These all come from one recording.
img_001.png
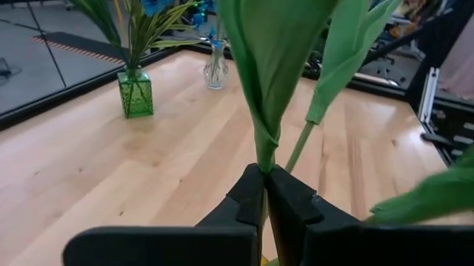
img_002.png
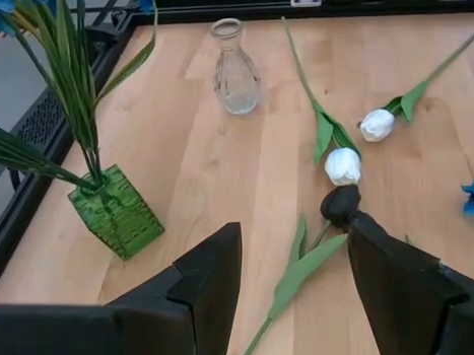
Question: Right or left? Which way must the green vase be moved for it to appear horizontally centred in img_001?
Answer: right

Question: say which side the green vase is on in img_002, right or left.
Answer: left

